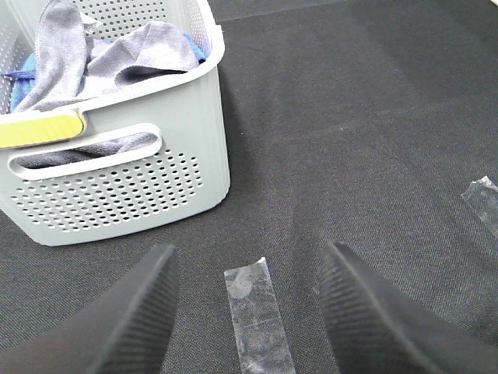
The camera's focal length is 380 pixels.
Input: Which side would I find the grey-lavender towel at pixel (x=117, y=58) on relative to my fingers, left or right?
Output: left
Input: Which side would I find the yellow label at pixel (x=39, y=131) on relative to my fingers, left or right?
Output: left
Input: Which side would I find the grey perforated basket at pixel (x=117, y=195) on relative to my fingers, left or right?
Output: left
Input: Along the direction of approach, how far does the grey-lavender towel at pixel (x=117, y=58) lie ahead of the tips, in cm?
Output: about 41.0 centimetres
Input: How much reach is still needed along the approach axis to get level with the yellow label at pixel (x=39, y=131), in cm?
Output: about 17.0 centimetres
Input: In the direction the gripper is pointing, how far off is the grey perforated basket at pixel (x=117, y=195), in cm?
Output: about 23.3 centimetres
